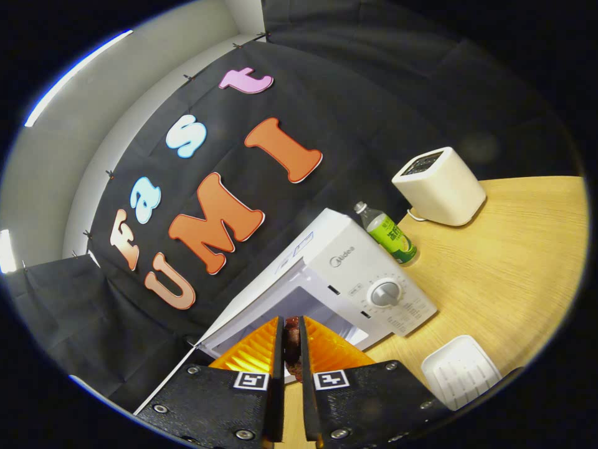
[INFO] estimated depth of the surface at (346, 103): 66.8 centimeters
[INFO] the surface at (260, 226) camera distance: 74.0 centimeters
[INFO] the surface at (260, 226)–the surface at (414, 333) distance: 63.1 centimeters
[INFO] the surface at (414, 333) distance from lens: 25.5 centimeters
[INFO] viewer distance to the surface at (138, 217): 77.7 centimeters
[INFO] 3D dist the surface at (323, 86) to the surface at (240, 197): 65.5 centimeters
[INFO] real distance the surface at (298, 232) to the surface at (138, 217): 81.7 centimeters
